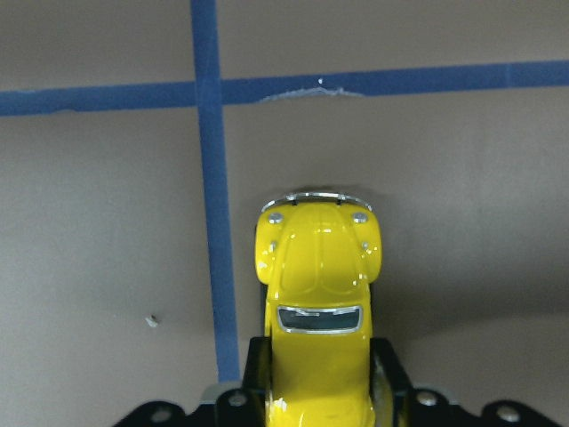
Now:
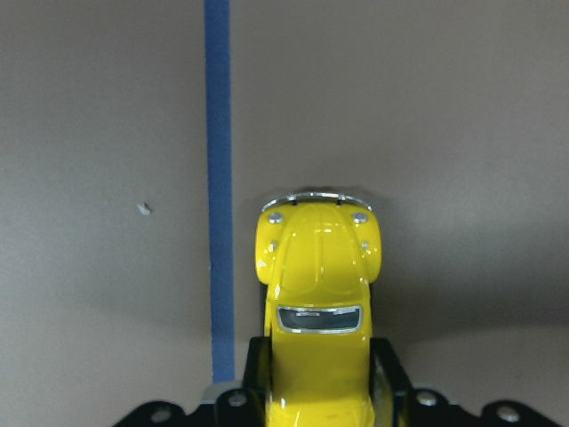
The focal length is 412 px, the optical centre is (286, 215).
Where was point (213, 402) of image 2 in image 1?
on the gripper
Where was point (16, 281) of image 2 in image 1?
[32, 390]
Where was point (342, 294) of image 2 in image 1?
moved
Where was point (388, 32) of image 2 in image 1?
[377, 145]
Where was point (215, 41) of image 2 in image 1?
[212, 160]
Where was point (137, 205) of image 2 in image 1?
[144, 315]
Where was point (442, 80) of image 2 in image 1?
[431, 187]
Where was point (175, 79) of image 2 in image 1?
[175, 197]
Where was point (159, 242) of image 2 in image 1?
[167, 349]
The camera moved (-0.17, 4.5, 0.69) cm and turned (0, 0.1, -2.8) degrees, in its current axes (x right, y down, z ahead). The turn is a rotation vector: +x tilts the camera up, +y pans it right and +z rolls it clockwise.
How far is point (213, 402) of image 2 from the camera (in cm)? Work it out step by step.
In image 1: it moves with the camera, so can't triangulate
Depth ~ 10.9 cm
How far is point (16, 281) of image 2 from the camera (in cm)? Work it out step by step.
In image 1: (32, 390)
Lens distortion: small
Corrected for the turn = (32, 390) rotated by (0, -0.1, 2.8) degrees = (23, 378)
Shift in y = 378 - 281 = 97 px
Pixels from centre = 378 - 215 = 163 px
Depth = (focal length * move down - pixels from centre * move ahead) / shift = (412 * 4.5 - 163 * 0.69) / 97 = (1854 - 112.47) / 97 = 1741.53 / 97 = 18.0 cm
